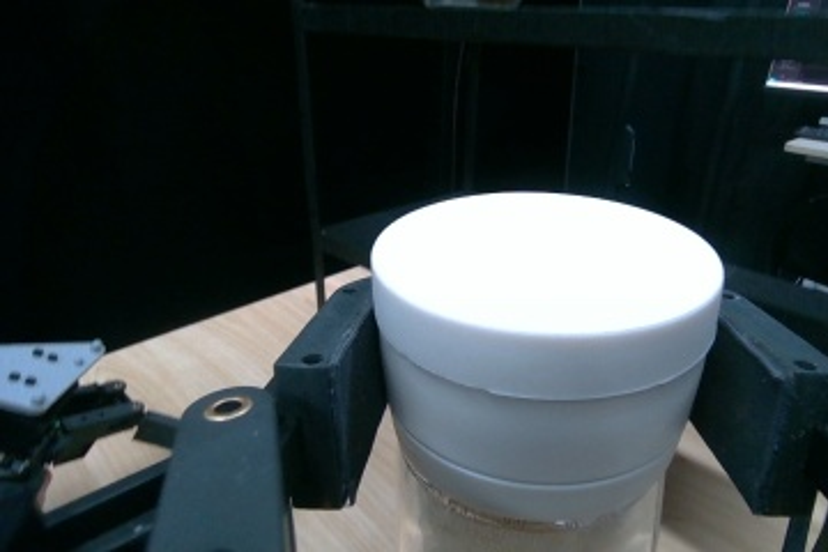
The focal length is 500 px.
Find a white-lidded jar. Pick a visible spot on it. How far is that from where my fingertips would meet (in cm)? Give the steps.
Where the fingertips would meet: at (526, 314), depth ≈ 11.2 cm
White-lidded jar: at (546, 293), depth ≈ 6.7 cm
Forward = object depth - fingertip depth = 6.7 - 11.2 = -4.5 cm
Right of the fingertips ≈ -0.1 cm
Down from the fingertips ≈ -0.6 cm
Straight-line distance = sqrt(forward^2 + right^2 + down^2) = sqrt((-4.5)^2 + (-0.1)^2 + (-0.6)^2) = 4.5 cm
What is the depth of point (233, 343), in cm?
44.0
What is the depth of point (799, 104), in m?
1.844
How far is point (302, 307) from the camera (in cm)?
50.0
